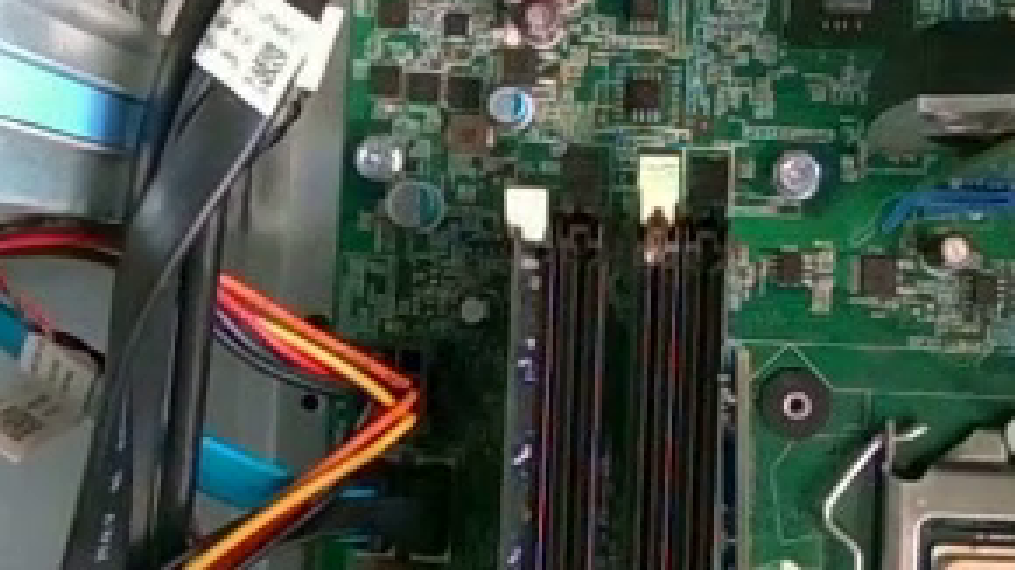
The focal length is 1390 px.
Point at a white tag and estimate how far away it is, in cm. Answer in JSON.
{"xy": [260, 43], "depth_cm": 17.4}
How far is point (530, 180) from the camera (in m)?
0.230
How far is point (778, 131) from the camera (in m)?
0.231
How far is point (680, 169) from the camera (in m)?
0.225
